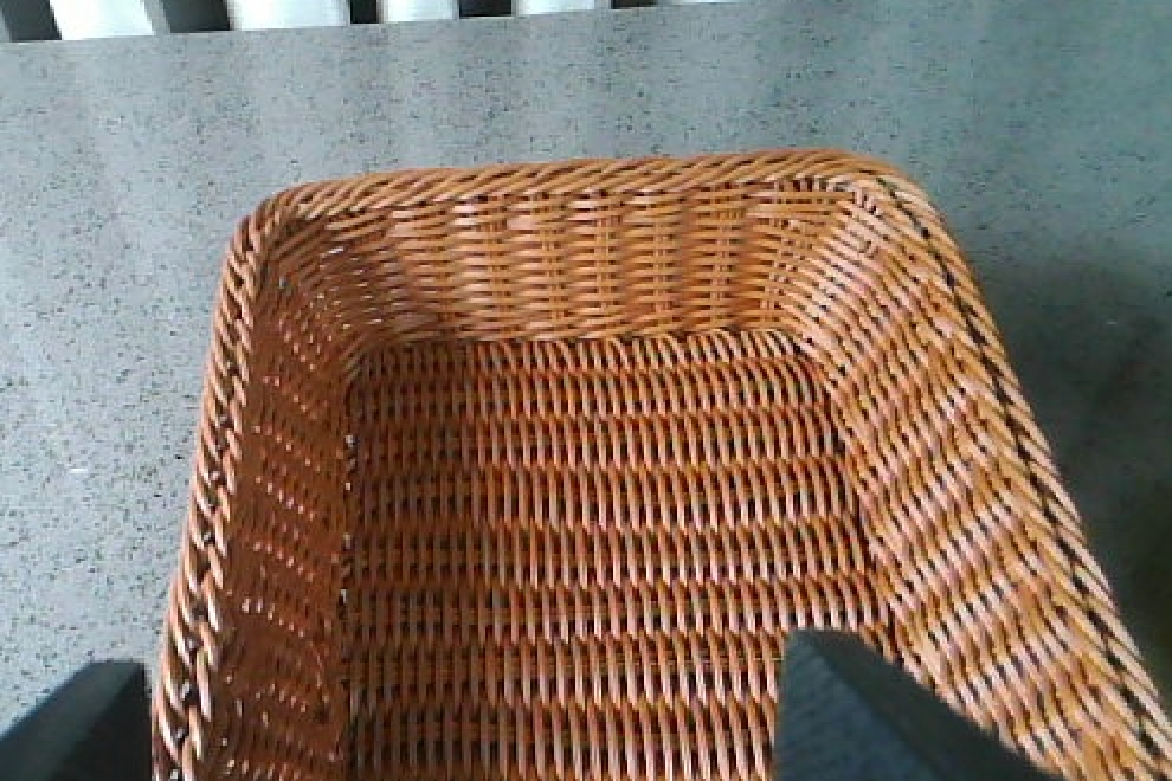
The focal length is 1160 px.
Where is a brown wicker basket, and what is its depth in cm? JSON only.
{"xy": [557, 434], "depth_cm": 41.2}
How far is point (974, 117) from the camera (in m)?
0.550
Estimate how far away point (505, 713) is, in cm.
34.7
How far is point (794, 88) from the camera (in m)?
0.568
